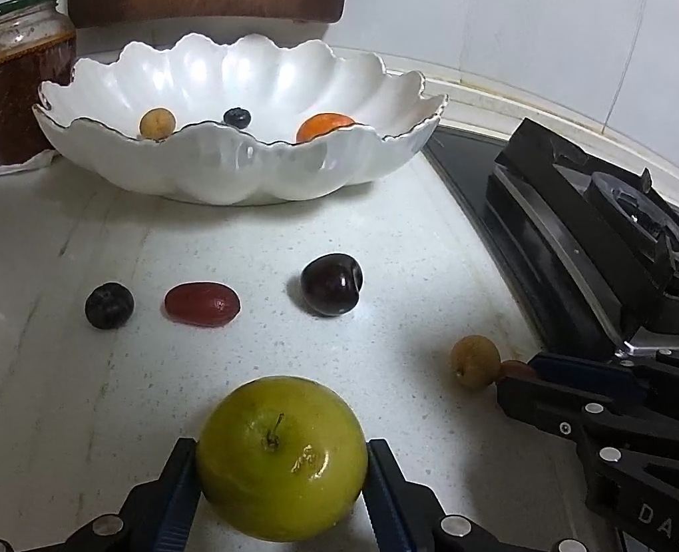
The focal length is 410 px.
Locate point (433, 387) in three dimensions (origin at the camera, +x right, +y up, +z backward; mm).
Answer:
(41, -46, -168)

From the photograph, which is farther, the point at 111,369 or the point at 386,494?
the point at 111,369

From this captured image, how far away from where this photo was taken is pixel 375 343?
18.0cm

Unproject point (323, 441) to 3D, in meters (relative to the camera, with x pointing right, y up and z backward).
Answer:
(-0.003, -0.041, -0.095)

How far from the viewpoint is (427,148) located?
358 millimetres

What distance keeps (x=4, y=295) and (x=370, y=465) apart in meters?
0.197

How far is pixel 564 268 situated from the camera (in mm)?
255

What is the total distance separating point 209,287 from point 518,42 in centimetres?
46.9

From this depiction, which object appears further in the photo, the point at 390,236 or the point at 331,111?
the point at 331,111

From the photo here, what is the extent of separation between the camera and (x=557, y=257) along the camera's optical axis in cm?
26.3

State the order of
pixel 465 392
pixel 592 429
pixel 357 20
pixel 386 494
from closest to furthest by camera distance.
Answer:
pixel 386 494 < pixel 592 429 < pixel 465 392 < pixel 357 20

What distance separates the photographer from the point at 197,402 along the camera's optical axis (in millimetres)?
142

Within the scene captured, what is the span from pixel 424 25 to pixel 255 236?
0.342 m

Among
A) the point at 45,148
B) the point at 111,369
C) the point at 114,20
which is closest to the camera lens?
the point at 111,369

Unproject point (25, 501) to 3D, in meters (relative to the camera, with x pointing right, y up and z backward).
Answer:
(-0.109, -0.076, -0.095)

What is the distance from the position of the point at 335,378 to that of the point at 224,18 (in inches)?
15.03

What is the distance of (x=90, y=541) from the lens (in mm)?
54

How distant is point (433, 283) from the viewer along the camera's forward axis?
0.219m

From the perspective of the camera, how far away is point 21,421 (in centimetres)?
11.7

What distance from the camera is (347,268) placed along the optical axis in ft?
0.590

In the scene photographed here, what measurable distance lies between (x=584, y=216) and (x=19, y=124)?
16.37 inches

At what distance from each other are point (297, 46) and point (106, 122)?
0.662ft

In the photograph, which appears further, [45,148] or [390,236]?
[45,148]
